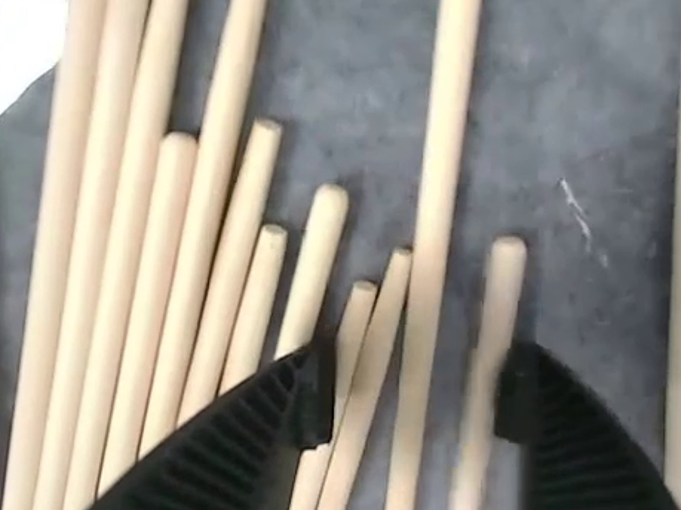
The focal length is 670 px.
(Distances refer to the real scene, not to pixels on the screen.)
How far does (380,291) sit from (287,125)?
0.117 feet

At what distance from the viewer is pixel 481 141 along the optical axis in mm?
116

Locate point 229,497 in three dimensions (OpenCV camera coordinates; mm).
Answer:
(-15, 33, 93)

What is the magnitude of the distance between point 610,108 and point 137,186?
82 mm

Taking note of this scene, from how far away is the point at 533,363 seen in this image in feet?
0.391

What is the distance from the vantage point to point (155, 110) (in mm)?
113

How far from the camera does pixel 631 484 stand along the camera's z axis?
3.59 inches

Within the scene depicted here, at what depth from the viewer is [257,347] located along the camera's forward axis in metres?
0.128

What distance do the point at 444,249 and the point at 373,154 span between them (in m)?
0.022

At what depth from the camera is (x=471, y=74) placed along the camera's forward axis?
11.2cm

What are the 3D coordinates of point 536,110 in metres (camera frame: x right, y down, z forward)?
(0.033, -0.025, 0.114)

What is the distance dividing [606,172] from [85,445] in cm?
11.0

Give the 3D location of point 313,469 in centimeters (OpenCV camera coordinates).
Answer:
(-0.5, 4.4, 13.9)

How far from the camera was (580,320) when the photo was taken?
0.129m

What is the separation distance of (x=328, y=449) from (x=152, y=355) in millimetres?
40

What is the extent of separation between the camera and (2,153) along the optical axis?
121 millimetres

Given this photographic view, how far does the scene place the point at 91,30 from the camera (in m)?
0.110
